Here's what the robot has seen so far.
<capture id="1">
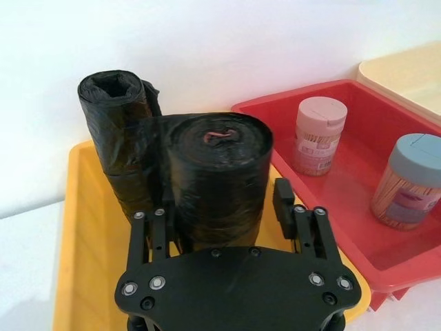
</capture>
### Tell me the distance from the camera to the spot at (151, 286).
4.1 inches.

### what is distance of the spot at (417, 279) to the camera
6.5 inches.

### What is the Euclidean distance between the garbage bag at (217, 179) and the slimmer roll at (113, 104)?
3.4 inches.

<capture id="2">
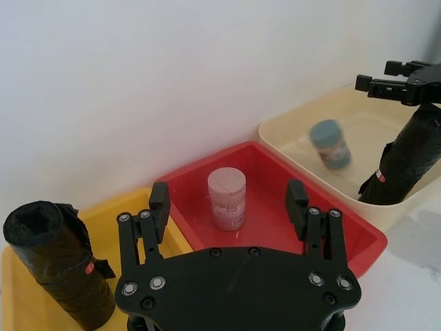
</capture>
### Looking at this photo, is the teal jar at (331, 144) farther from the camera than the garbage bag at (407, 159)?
Yep.

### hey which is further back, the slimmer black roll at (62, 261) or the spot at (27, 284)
The spot at (27, 284).

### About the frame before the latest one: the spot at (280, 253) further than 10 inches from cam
Nope.

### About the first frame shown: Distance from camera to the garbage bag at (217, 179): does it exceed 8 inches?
Nope.

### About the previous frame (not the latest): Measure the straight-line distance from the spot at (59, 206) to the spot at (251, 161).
11.2 inches.

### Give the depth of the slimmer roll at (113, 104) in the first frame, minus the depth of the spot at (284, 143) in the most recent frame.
-15.0 inches.

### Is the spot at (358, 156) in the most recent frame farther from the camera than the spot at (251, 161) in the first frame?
Yep.

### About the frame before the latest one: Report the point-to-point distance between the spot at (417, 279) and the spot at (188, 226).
5.7 inches.

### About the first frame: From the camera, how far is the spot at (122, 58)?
10.2 inches.

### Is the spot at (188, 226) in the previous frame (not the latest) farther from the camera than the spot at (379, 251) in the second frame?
Nope.

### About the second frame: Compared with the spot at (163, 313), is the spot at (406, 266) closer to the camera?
Nope.

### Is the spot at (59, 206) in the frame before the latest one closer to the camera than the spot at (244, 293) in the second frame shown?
Nope.

